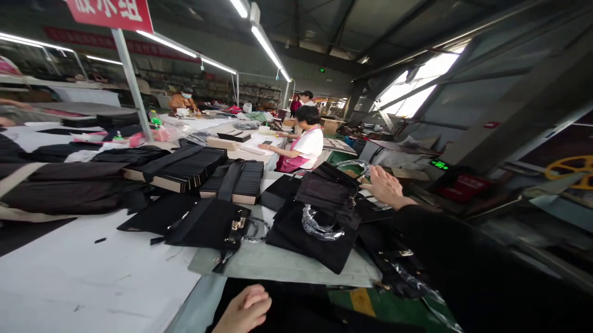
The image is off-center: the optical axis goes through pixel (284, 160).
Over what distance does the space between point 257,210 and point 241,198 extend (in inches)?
3.92

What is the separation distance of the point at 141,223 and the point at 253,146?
0.981 m

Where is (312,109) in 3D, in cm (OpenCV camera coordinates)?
(23.2, -56.5, 118.9)

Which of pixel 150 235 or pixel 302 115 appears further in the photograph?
pixel 302 115

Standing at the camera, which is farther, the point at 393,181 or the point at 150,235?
the point at 150,235

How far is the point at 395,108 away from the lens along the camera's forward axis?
5704 mm

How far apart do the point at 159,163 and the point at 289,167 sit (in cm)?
102.9

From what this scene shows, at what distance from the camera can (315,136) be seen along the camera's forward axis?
126.8cm

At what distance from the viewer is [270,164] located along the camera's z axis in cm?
111.5

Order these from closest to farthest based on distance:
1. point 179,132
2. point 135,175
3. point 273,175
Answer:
point 135,175
point 273,175
point 179,132

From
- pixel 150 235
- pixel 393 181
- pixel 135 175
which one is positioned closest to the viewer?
pixel 393 181

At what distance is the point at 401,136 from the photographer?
13.754ft

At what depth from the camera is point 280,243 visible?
466 millimetres

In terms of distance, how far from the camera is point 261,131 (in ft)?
5.864

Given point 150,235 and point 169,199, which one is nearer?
point 150,235

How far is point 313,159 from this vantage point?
1401mm

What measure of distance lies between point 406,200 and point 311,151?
3.237 feet

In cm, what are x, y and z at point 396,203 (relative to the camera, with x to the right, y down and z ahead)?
(25.4, 13.1, 32.7)

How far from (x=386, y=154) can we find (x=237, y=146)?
294.8 centimetres

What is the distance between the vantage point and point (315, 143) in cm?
126.4

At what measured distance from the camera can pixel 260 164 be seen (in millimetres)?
882

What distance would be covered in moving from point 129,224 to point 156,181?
201 mm

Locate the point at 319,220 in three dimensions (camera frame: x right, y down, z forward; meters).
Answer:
(0.130, 0.298, 0.535)
